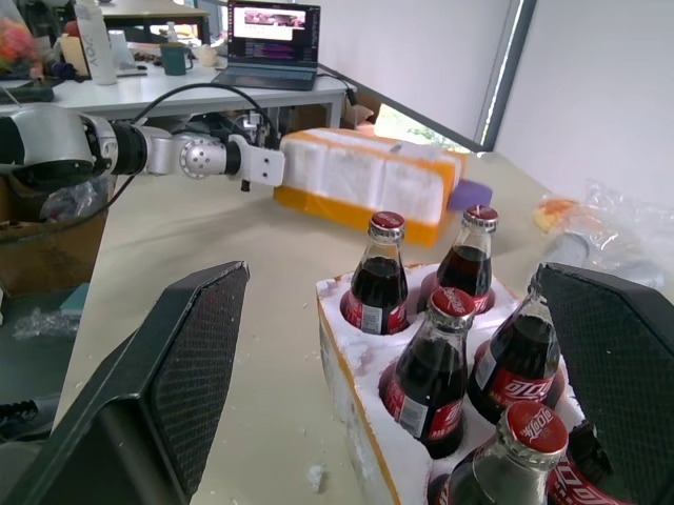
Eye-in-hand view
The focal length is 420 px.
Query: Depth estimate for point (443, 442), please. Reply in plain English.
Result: Point (443, 442) sits 28.4 cm from the camera.
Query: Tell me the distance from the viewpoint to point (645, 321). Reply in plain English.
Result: From the lens, point (645, 321) is about 6.8 cm away.
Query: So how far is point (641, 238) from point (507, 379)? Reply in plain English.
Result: Going straight from point (641, 238) to point (507, 379) covers 41.8 cm.
